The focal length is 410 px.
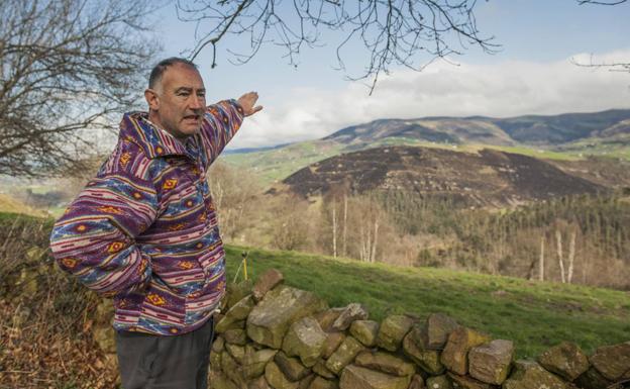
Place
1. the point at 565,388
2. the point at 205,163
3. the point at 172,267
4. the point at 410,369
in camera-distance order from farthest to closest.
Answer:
1. the point at 410,369
2. the point at 565,388
3. the point at 205,163
4. the point at 172,267

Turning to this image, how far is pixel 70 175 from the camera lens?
11.4 meters

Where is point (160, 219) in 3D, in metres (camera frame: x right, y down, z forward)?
(-0.65, 0.11, 1.74)

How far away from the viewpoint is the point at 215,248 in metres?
2.02

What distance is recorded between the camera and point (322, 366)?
3727 millimetres

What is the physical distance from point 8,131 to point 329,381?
10.4 m

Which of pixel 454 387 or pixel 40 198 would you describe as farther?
pixel 40 198

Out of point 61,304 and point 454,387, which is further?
point 61,304

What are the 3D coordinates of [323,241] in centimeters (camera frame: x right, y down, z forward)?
(113, 625, 5450)

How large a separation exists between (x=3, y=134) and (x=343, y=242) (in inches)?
1865

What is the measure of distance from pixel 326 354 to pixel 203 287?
83.4 inches

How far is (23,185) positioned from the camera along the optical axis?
12.9m

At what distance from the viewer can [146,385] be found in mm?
1886

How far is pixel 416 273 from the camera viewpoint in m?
21.0

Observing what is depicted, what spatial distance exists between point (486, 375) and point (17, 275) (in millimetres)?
6098

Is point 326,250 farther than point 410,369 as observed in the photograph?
Yes

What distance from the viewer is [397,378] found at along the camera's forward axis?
3.27 meters

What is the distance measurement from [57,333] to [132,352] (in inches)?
156

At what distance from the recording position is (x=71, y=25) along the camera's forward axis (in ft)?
32.1

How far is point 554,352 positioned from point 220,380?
325 centimetres

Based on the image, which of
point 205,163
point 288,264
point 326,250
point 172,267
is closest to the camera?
point 172,267

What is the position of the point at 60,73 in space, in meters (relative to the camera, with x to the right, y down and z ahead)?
(-6.13, -2.92, 9.95)

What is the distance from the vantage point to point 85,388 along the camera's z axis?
4516 mm
